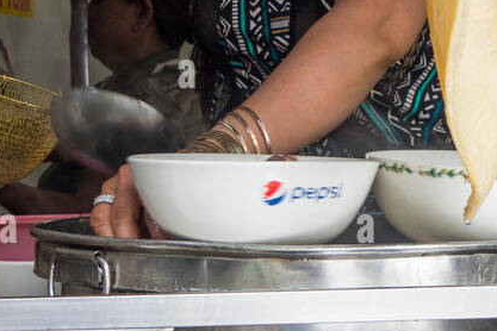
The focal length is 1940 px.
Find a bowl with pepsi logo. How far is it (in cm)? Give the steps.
Location: (250, 195)
Opposite edges: (138, 192), (364, 198)
Size in pixels = sqrt((364 - 138)^2 + (198 - 192)^2) = 226 px
Real size ≈ 16.3 cm
Depth = focal length * real size / size in pixels = 1940 * 16.3 / 226 = 139.9 cm
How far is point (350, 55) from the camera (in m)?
1.617
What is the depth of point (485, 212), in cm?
146.8
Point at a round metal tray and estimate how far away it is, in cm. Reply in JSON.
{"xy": [280, 263], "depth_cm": 137.3}
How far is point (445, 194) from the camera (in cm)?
148.2
